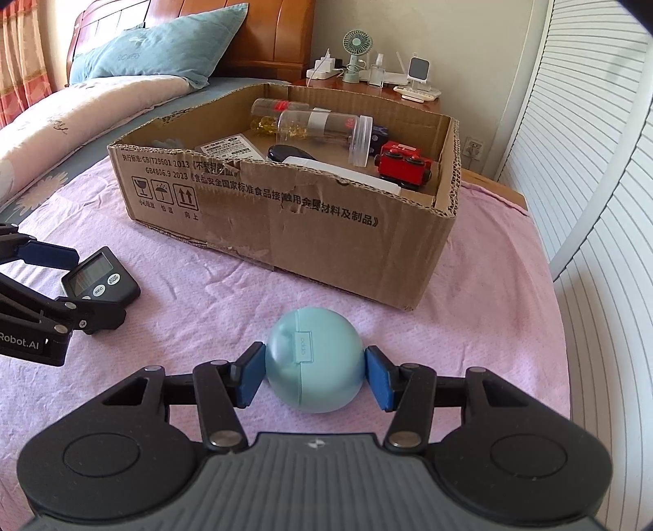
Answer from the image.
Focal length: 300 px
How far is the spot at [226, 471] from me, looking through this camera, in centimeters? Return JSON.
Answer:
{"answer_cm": 4.6}
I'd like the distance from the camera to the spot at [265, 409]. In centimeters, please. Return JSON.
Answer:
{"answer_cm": 14.5}
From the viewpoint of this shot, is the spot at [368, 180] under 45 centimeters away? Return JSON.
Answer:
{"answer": true}
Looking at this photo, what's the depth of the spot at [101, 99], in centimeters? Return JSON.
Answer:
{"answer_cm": 53.6}
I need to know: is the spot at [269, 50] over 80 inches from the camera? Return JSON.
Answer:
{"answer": false}
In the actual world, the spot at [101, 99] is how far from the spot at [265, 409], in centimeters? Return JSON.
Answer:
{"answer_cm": 85.2}
